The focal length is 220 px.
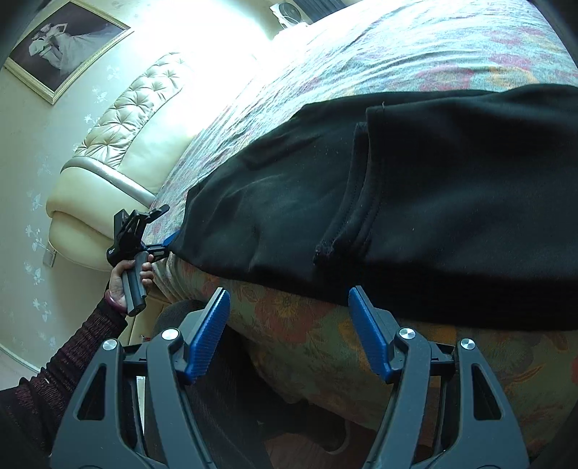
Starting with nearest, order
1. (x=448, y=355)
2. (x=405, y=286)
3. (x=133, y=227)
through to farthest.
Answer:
1. (x=448, y=355)
2. (x=405, y=286)
3. (x=133, y=227)

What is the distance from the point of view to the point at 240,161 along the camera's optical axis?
32.2 centimetres

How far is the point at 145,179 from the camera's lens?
83.7 cm

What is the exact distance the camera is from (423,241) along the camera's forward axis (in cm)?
9.5

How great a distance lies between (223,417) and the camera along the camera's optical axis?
0.617ft

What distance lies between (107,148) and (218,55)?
0.930 m

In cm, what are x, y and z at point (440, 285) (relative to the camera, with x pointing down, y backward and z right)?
(2.5, -8.8, 7.2)

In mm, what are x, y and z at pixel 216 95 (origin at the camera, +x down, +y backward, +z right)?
(-816, -1068, -429)

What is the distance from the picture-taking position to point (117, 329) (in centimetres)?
28.8

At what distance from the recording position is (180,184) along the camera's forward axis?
0.671 metres

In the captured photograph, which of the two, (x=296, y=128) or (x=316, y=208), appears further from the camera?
(x=296, y=128)

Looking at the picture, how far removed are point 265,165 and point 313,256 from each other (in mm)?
171

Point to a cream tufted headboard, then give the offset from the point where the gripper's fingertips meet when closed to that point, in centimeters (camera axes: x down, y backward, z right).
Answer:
(119,144), offset (-46.0, -62.3, -80.2)

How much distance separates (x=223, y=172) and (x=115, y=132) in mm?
931

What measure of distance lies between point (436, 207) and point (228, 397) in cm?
29.2

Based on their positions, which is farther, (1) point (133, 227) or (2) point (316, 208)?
(1) point (133, 227)

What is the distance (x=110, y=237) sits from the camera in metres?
0.772

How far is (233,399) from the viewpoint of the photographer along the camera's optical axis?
21.8 cm

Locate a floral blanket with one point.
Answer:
(310, 360)
